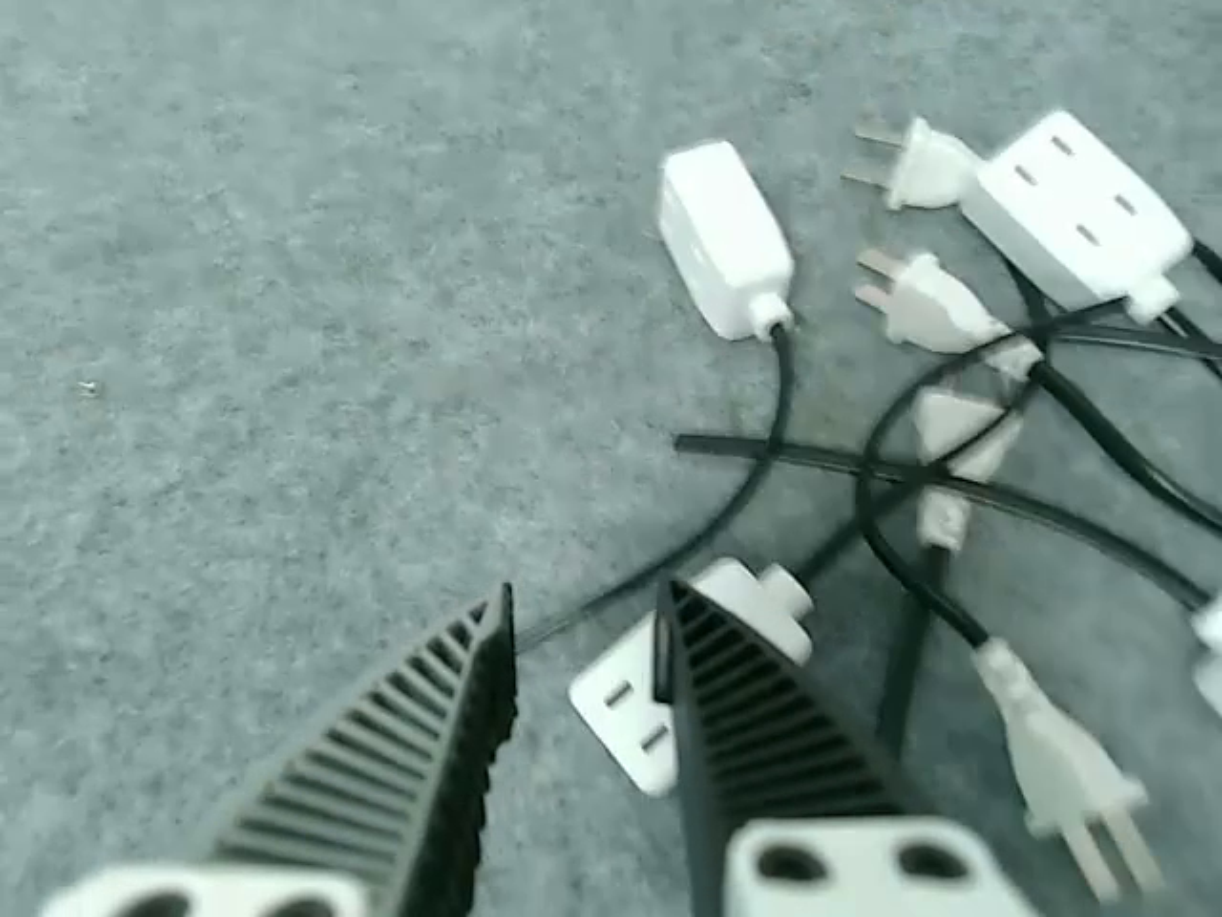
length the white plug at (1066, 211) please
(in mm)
47 millimeters.

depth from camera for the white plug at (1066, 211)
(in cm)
18.5 centimeters.

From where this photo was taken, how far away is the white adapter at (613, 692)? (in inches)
7.0 inches.

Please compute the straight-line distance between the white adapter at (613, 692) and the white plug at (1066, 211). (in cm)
13.9 centimeters.

